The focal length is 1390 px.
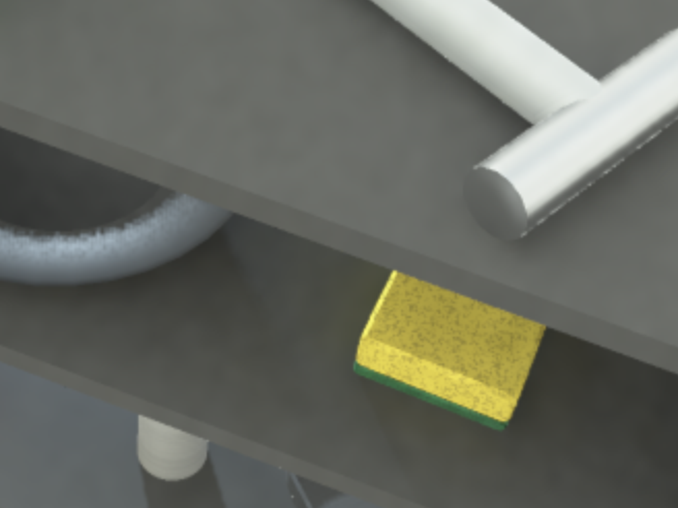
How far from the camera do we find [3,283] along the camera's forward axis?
593mm

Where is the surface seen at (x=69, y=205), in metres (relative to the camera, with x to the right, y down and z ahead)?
(-0.120, -0.021, 0.620)

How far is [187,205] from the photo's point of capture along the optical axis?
2.034 ft

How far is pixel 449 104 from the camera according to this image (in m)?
0.490

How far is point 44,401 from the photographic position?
0.727 metres

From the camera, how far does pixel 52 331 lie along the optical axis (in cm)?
58.1

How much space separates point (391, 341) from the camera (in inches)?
22.43

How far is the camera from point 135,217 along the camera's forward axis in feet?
2.029

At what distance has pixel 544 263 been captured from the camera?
1.472ft

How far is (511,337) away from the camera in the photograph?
0.579 m
